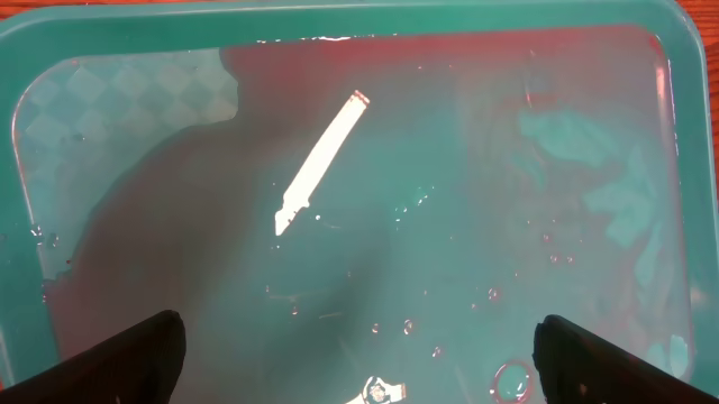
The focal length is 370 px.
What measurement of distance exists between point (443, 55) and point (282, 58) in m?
0.09

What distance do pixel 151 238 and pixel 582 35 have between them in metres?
0.27

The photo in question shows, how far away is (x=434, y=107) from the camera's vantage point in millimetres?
199

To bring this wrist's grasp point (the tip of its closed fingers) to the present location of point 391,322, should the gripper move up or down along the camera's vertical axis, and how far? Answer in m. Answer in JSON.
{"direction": "down", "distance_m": 0.031}

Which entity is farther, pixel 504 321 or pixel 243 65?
pixel 504 321

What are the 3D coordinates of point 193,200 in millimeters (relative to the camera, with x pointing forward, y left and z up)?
(169, 78, 1)

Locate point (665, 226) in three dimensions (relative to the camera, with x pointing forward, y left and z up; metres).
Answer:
(0.253, -0.213, -0.016)

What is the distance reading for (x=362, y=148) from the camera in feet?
0.62

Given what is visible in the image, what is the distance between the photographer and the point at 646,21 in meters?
0.23

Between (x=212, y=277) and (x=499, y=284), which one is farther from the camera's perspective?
(x=499, y=284)

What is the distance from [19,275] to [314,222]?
0.12m

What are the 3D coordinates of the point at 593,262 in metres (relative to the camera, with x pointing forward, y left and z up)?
(0.237, -0.151, -0.039)

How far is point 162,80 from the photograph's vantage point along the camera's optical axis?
162 millimetres

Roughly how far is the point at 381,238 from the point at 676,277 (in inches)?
8.99

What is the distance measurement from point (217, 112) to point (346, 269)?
0.10m

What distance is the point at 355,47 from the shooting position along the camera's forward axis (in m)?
0.19

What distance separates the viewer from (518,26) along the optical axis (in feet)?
0.70

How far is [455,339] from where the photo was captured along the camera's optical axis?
0.687ft

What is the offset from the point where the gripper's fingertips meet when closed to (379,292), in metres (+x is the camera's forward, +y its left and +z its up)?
(0.099, -0.010, -0.014)

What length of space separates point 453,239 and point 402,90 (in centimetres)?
8.7

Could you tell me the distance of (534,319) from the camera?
22.5cm

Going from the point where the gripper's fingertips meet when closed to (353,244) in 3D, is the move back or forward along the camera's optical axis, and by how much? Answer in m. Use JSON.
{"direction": "forward", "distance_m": 0.094}

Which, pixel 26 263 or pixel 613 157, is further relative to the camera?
pixel 613 157

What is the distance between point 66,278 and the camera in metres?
0.16

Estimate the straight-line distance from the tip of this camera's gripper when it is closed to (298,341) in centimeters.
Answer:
10.0
